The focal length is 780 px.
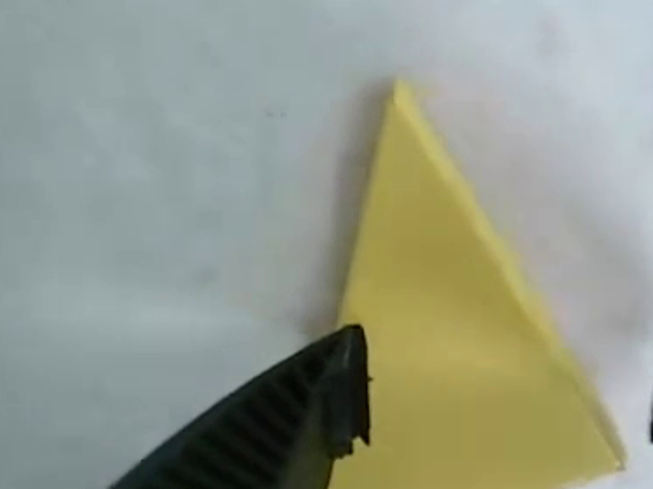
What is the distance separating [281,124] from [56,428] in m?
0.075

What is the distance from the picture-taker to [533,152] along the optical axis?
4.53 inches

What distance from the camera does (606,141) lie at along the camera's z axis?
0.372 ft

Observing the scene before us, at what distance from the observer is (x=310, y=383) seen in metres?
0.112

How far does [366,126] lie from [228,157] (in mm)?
21

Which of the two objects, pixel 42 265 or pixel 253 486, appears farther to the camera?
pixel 42 265

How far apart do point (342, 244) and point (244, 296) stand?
0.063 ft

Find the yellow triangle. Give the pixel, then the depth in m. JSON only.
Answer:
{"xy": [453, 376], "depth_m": 0.136}

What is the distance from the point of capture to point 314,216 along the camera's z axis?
0.406 feet

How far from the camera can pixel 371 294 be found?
5.05 inches

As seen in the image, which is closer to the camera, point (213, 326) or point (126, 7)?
point (126, 7)

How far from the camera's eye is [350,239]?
126 millimetres

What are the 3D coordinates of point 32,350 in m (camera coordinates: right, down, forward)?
(-0.050, 0.018, 0.141)

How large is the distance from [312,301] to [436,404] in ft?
0.097

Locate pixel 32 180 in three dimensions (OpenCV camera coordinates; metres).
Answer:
(-0.044, -0.010, 0.124)

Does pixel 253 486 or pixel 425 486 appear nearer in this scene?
pixel 253 486

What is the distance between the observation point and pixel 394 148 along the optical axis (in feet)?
0.372

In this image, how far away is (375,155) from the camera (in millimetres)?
117
